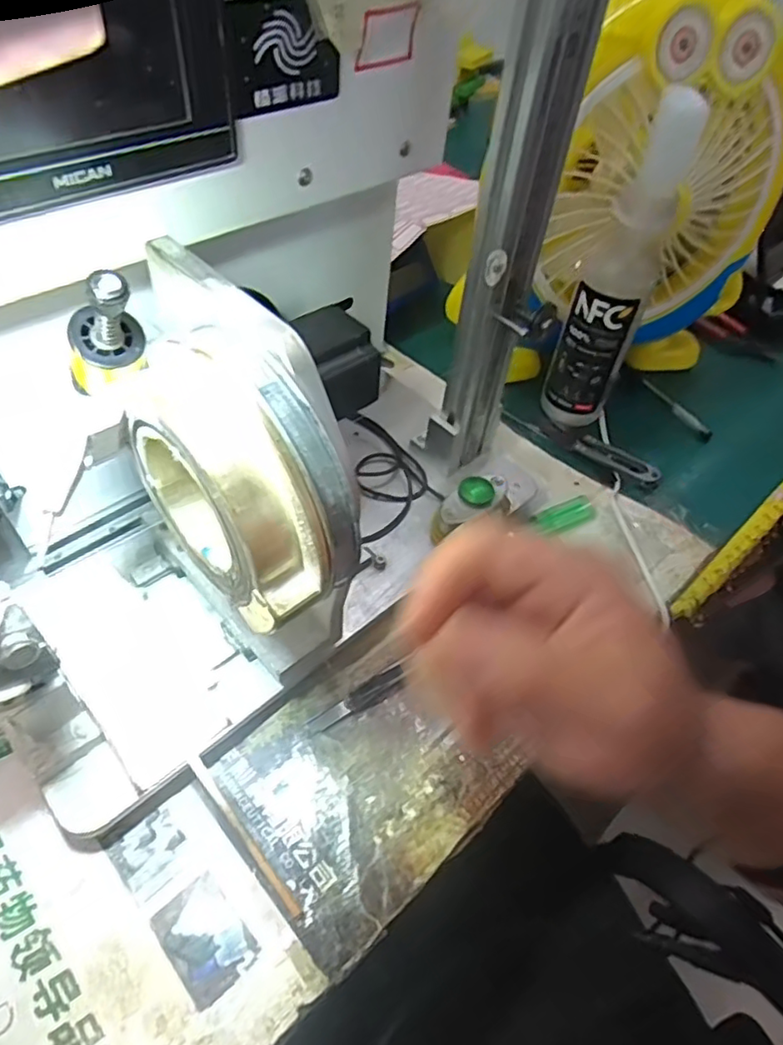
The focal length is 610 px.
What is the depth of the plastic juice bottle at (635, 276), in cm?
43.7
